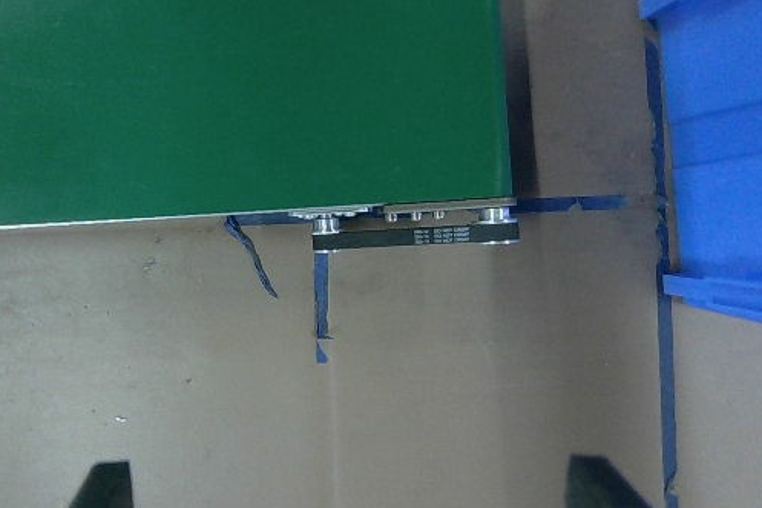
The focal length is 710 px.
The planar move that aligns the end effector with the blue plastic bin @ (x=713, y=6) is 9.4 inches to the right and 6.0 inches up.
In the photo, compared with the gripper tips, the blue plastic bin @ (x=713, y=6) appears higher.
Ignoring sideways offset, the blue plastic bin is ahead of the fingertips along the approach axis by 11.1 inches.
